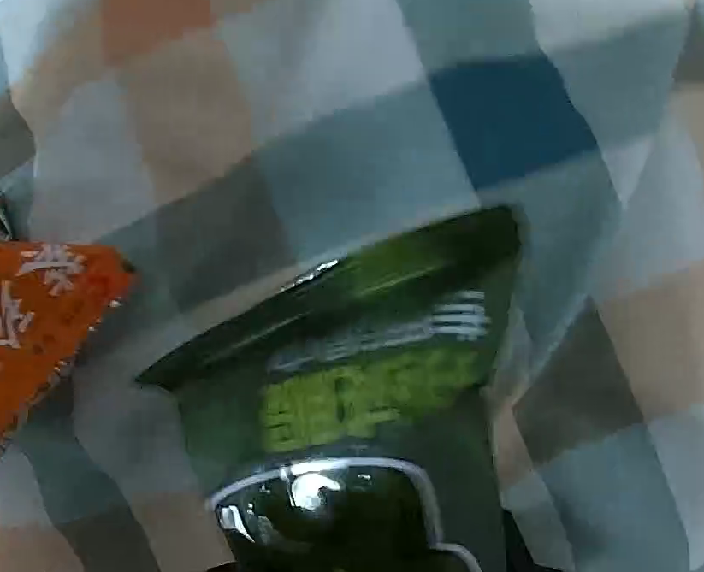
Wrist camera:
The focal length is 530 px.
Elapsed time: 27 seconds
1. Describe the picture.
A dark green package with yellow-green lettering lies on checked fabric, with part of an orange packet with white characters to its left.
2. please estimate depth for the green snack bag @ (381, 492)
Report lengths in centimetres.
Approx. 7.8 centimetres.
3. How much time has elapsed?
27 seconds
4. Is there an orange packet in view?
Yes, part of an orange packet is at the left edge.
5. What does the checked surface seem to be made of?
It seems to be made of fabric.
